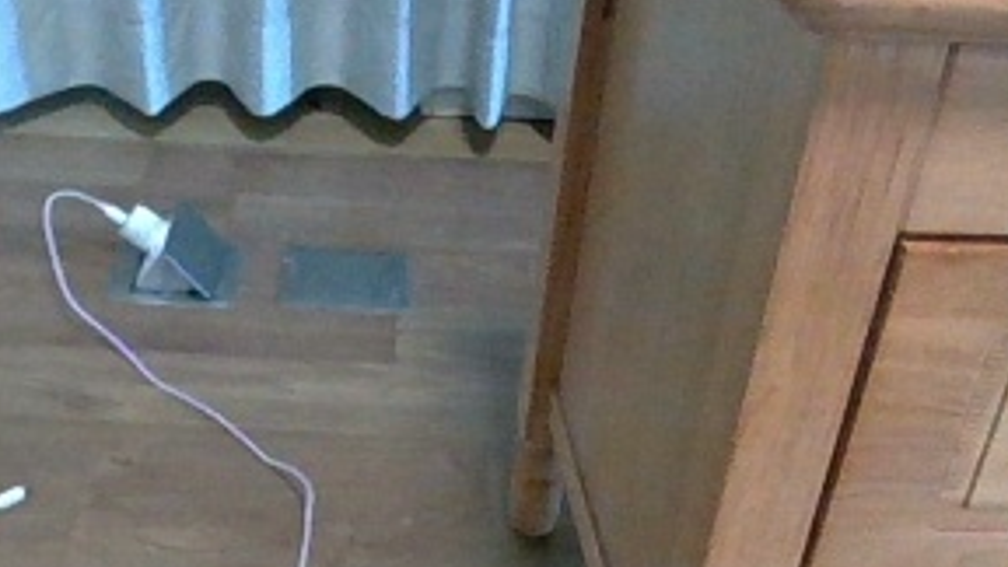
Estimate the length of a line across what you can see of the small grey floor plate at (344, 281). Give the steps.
True size: about 12.0 cm
Edges: (282, 276), (408, 284)
Size in pixels = sqrt((408 - 282)^2 + (284 - 276)^2) = 126 px
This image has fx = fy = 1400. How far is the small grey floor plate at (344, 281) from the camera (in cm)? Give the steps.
Distance from the camera = focal length * true size / size in pixels = 1400 * 12.0 / 126 = 133.3 cm
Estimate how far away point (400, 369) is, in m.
1.190
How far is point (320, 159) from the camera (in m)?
1.569
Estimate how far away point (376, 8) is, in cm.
155.2
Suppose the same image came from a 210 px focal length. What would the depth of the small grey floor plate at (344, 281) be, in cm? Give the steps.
Distance from the camera = focal length * true size / size in pixels = 210 * 12.0 / 126 = 20.0 cm
